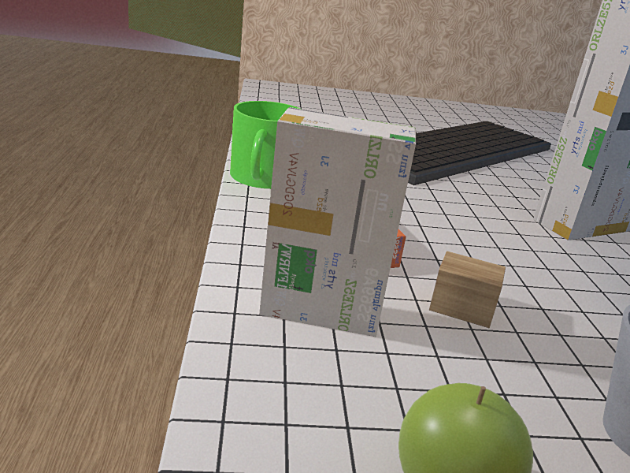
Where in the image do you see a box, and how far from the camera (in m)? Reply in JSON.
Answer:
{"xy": [334, 218], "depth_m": 0.413}

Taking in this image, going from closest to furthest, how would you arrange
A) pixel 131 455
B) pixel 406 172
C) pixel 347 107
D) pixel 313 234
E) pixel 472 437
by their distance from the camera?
1. pixel 472 437
2. pixel 406 172
3. pixel 313 234
4. pixel 347 107
5. pixel 131 455

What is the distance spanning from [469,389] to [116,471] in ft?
3.344

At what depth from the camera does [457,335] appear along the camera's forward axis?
467 millimetres

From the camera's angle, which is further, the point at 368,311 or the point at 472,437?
the point at 368,311

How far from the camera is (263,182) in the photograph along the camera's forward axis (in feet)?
2.244

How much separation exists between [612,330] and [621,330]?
0.150 m

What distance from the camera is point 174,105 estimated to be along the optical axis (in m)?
3.456

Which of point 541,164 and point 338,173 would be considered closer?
point 338,173

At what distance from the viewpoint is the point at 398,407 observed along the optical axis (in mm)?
385

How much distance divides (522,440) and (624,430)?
0.118 metres

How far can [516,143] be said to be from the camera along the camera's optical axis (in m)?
0.934

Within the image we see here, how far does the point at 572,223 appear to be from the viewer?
2.136ft

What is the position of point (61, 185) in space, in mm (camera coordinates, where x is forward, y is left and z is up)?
(2271, 978, 196)

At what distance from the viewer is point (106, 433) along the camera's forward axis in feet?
3.994

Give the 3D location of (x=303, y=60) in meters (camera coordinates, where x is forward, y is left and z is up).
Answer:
(1.181, 0.023, 0.352)

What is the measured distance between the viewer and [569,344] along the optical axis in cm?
47.4

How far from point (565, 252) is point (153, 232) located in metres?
1.620
